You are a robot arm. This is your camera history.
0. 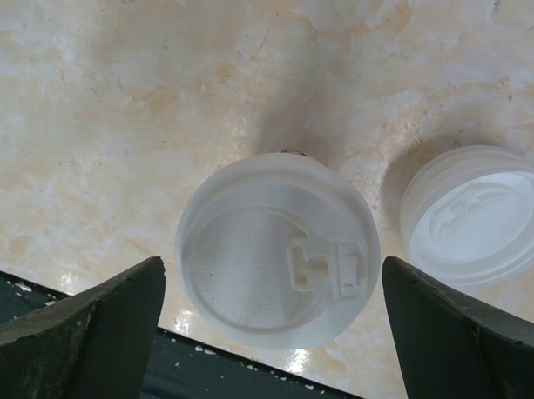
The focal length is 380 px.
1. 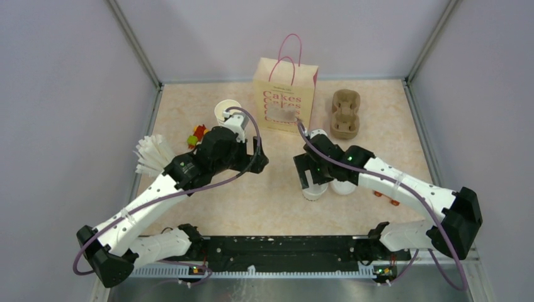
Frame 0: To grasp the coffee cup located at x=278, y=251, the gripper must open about 8.5 cm.
